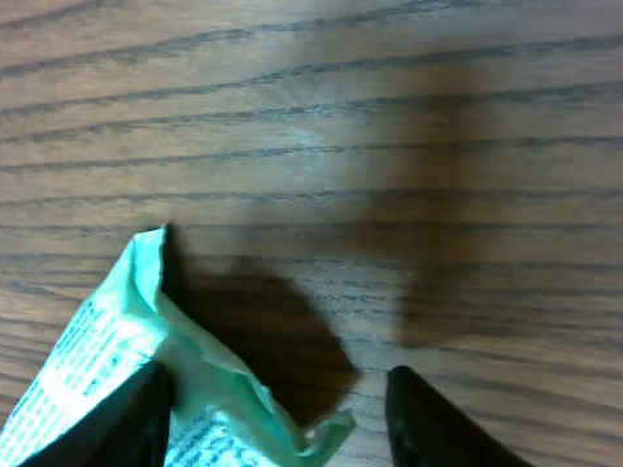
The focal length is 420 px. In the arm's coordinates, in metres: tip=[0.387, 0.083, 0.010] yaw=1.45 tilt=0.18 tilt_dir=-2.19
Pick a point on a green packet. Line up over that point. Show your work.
Green packet: pixel (234, 428)
Going straight down, the gripper lands at: (300, 340)
Offset right in the image ≈ -0.011 m
Offset up in the image ≈ -0.005 m
Image right, in the arm's axes = (cos(yaw), sin(yaw)) = (cos(1.45), sin(1.45)) = (0.121, 0.993)
Image up, in the arm's axes = (-sin(yaw), cos(yaw)) = (-0.993, 0.121)
Move = offset right × image right + offset up × image up = -0.011 × (0.121, 0.993) + (-0.005) × (-0.993, 0.121) = (0.004, -0.012) m
Goal = tip + move = (0.387, 0.083) + (0.004, -0.012) = (0.391, 0.071) m
Distance to move = √(0.004² + (-0.012)²) = 0.013 m
Already lined up (within 0.02 m)? 0.013 < 0.02, so yes
